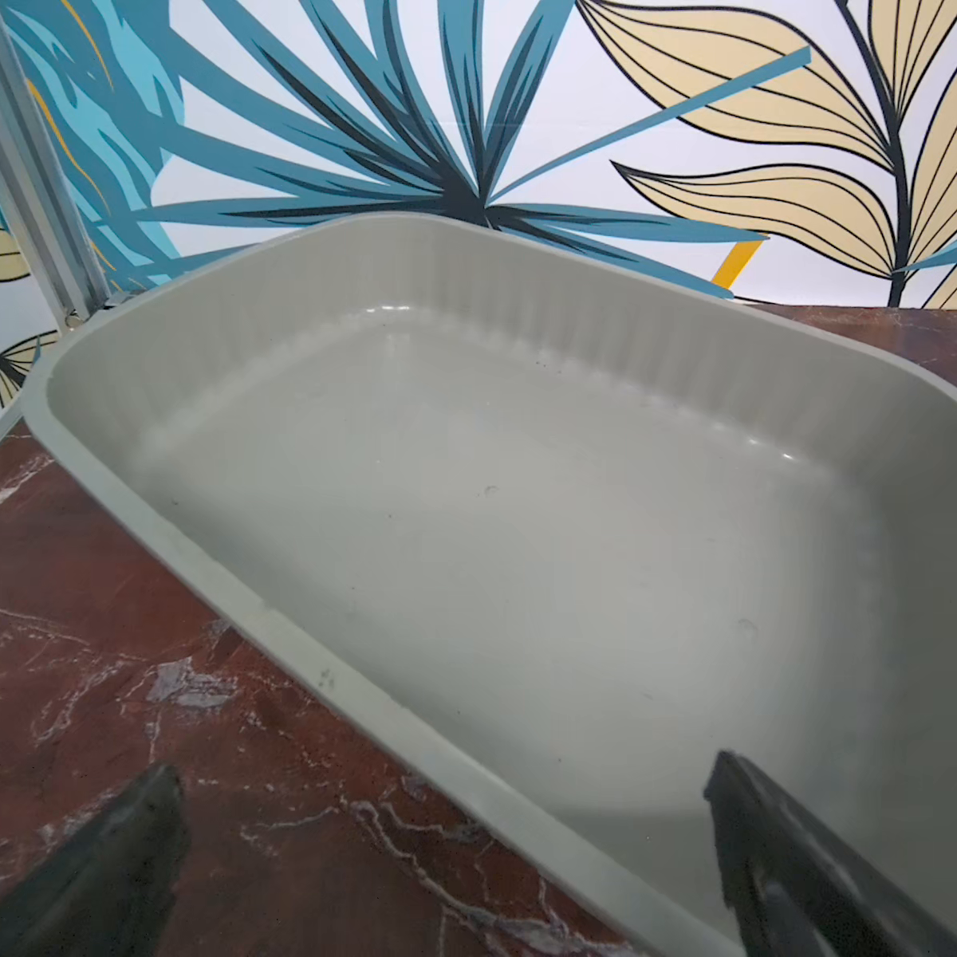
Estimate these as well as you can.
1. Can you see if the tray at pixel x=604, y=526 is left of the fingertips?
no
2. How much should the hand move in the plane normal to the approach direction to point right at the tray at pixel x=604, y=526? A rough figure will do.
right: 7 centimeters / down: 4 centimeters
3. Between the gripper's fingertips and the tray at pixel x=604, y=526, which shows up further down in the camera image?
the gripper's fingertips
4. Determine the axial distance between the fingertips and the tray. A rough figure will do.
about 15 centimeters
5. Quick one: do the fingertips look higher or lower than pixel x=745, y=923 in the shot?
higher
